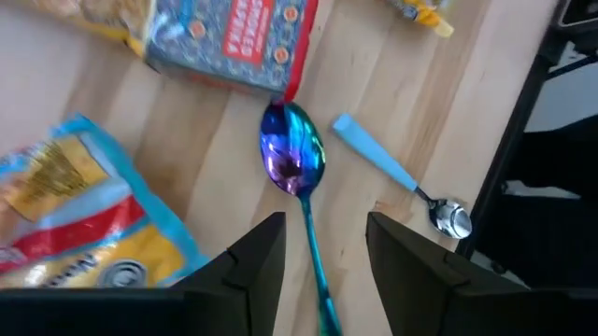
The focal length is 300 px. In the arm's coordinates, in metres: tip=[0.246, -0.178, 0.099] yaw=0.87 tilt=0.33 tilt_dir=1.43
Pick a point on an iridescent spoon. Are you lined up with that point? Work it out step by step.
Iridescent spoon: at (291, 161)
Going straight down, the gripper lands at: (277, 175)
Gap right in the image ≈ 0.009 m
Gap up in the image ≈ 0.010 m
Image right, in the arm's axes = (cos(yaw), sin(yaw)) = (cos(0.87), sin(0.87)) = (0.645, 0.764)
Image up, in the arm's axes = (-sin(yaw), cos(yaw)) = (-0.764, 0.645)
Move = gap right · image right + gap up · image up = 0.009 · (0.645, 0.764) + 0.010 · (-0.764, 0.645) = (-0.002, 0.013) m
Goal = tip + move = (0.246, -0.178) + (-0.002, 0.013) = (0.244, -0.165) m
Length of the move = √((-0.002)² + 0.013²) = 0.013 m
Lined up (within 0.02 m)? 0.013 < 0.02, so yes
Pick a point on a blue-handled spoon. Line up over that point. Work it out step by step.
Blue-handled spoon: at (392, 173)
Going straight down, the gripper lands at: (277, 175)
Gap right in the image ≈ 0.092 m
Gap up in the image ≈ -0.005 m
Image right, in the arm's axes = (cos(yaw), sin(yaw)) = (cos(0.87), sin(0.87)) = (0.645, 0.764)
Image up, in the arm's axes = (-sin(yaw), cos(yaw)) = (-0.764, 0.645)
Move = gap right · image right + gap up · image up = 0.092 · (0.645, 0.764) + (-0.005) · (-0.764, 0.645) = (0.063, 0.067) m
Goal = tip + move = (0.246, -0.178) + (0.063, 0.067) = (0.309, -0.111) m
Length of the move = √(0.063² + 0.067²) = 0.092 m
Lined up to begin with (within 0.02 m)? 0.092 ≥ 0.02, so no
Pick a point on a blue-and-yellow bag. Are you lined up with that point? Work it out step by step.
Blue-and-yellow bag: at (76, 215)
Going straight down, the gripper lands at: (277, 175)
Gap right in the image ≈ -0.109 m
Gap up in the image ≈ -0.010 m
Image right, in the arm's axes = (cos(yaw), sin(yaw)) = (cos(0.87), sin(0.87)) = (0.645, 0.764)
Image up, in the arm's axes = (-sin(yaw), cos(yaw)) = (-0.764, 0.645)
Move = gap right · image right + gap up · image up = -0.109 · (0.645, 0.764) + (-0.010) · (-0.764, 0.645) = (-0.063, -0.090) m
Goal = tip + move = (0.246, -0.178) + (-0.063, -0.090) = (0.183, -0.268) m
Length of the move = √((-0.063)² + (-0.090)²) = 0.110 m
Lined up (within 0.02 m)? 0.110 ≥ 0.02, so no
